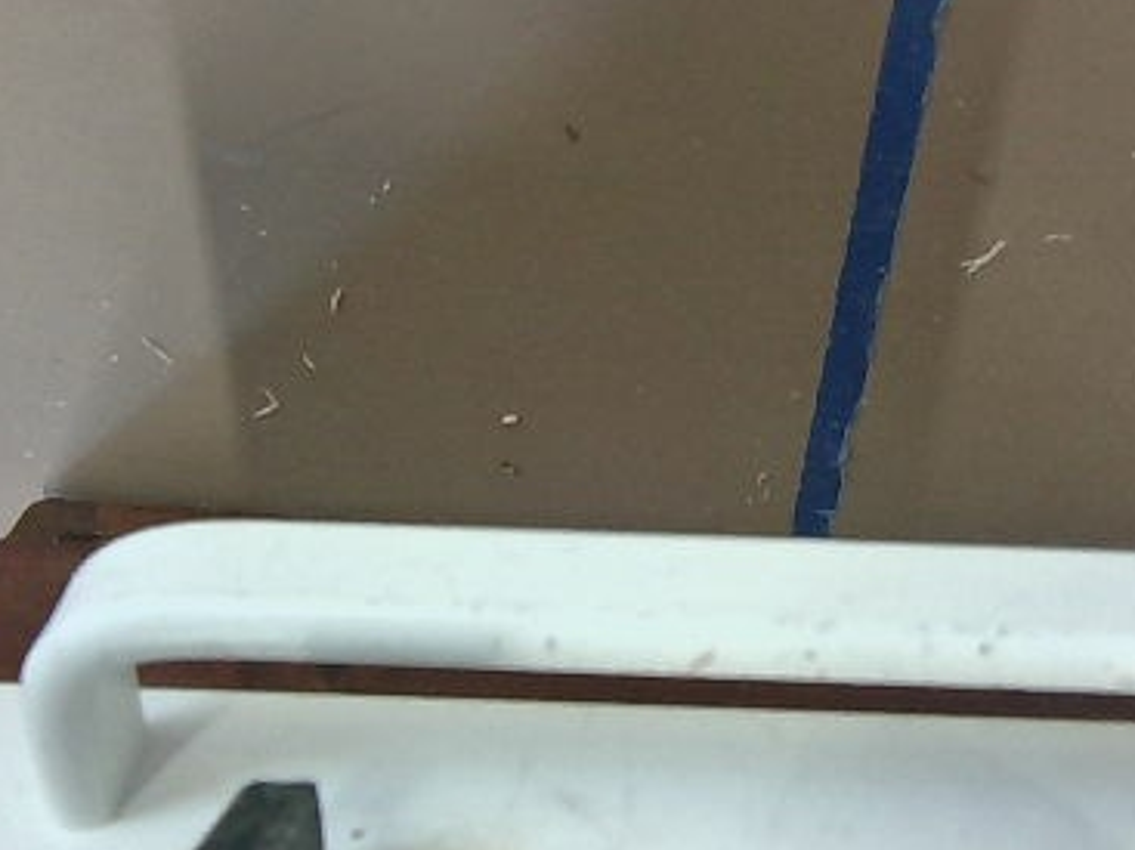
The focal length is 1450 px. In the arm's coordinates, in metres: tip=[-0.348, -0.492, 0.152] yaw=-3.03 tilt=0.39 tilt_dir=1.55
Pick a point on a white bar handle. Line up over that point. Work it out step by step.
White bar handle: at (799, 616)
Where the gripper would land: (749, 188)
Error right in the picture ≈ 0.006 m
Error up in the picture ≈ 0.025 m (measured in the arm's xy plane; from this camera angle, the point appears below the landing spot)
Picture right, in the arm's axes = (cos(yaw), sin(yaw)) = (cos(-3.03), sin(-3.03)) = (-0.994, -0.111)
Picture up, in the arm's axes = (-sin(yaw), cos(yaw)) = (0.111, -0.994)
Move = error right × picture right + error up × picture up = 0.006 × (-0.994, -0.111) + 0.025 × (0.111, -0.994) = (-0.003, -0.026) m
Goal = tip + move = (-0.348, -0.492) + (-0.003, -0.026) = (-0.351, -0.518) m
Distance to move = √((-0.003)² + (-0.026)²) = 0.026 m
Lined up before moving (within 0.02 m)? 0.026 ≥ 0.02, so no
